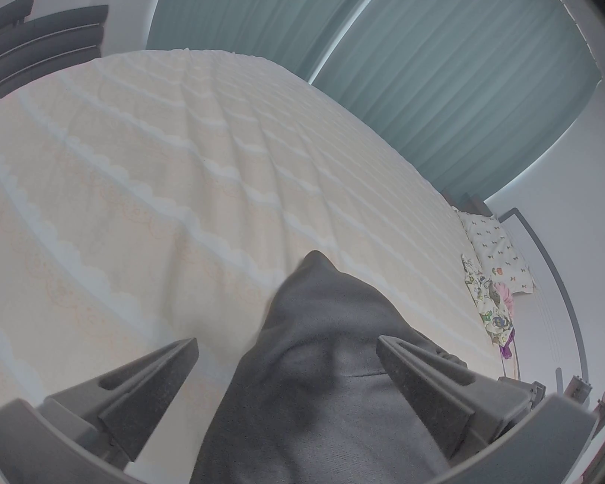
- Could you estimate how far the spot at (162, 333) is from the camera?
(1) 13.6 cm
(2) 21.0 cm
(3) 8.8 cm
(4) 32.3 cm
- 3
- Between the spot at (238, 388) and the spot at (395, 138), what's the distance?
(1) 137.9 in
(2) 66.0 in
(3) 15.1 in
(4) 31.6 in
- 2
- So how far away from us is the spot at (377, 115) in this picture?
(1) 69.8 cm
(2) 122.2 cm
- 2
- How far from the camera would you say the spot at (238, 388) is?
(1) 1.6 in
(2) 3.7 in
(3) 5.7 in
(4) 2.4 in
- 2
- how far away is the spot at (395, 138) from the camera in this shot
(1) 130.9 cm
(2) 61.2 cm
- 1
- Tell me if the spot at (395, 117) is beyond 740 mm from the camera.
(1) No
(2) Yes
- 2
